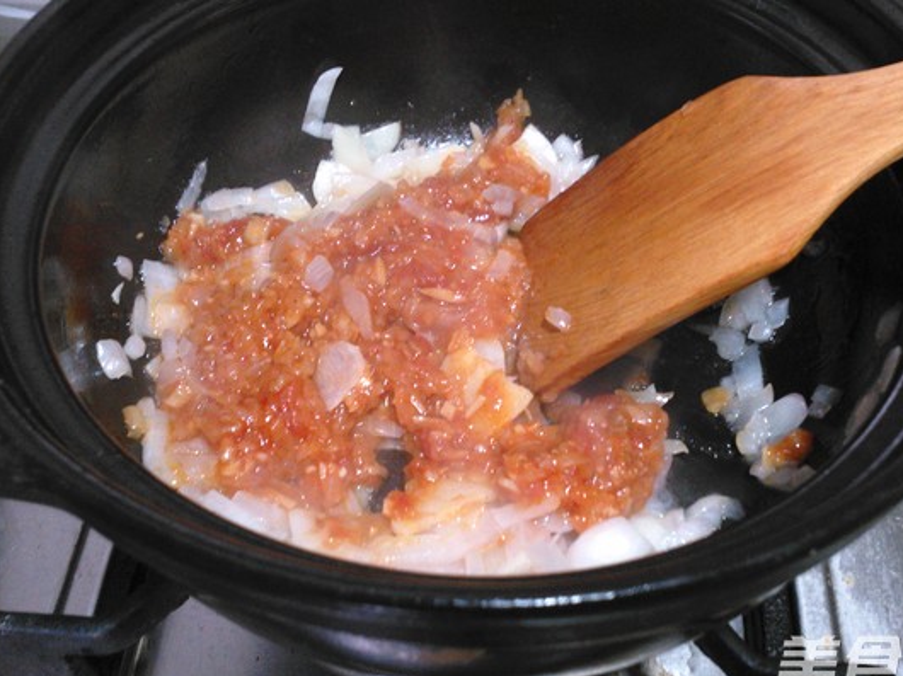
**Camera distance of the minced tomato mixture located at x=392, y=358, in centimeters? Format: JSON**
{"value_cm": 36}

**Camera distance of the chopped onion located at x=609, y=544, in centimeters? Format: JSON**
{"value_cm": 33}

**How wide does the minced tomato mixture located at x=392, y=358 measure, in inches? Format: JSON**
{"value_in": 5}

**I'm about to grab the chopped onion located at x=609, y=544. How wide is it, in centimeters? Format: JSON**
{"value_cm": 1}

